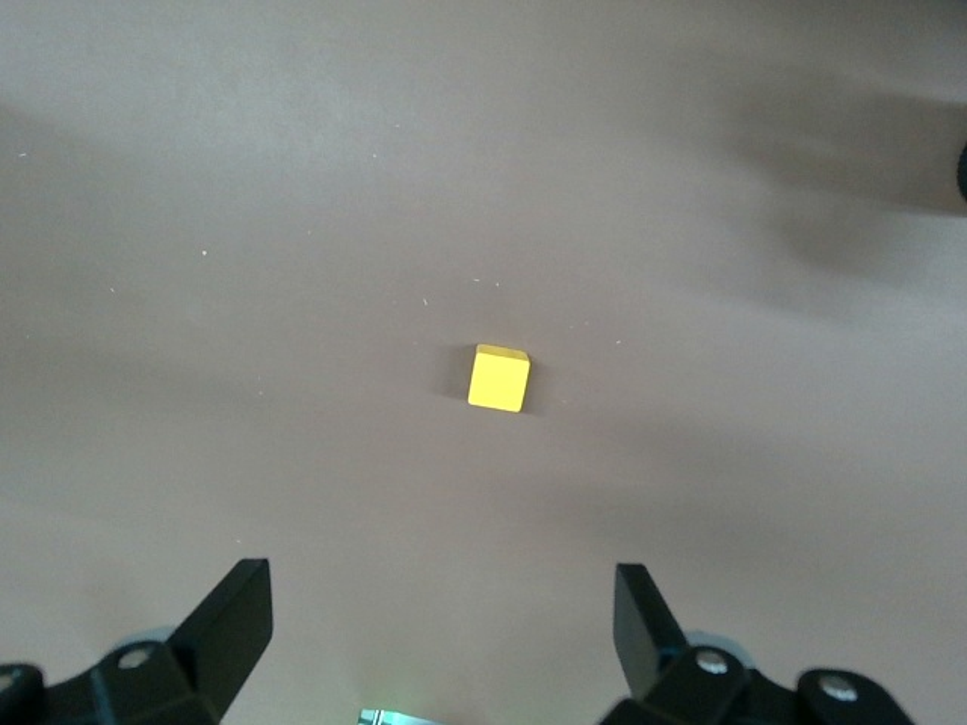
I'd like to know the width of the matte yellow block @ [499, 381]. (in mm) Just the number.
52
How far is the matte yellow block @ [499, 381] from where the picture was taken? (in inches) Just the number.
21.5
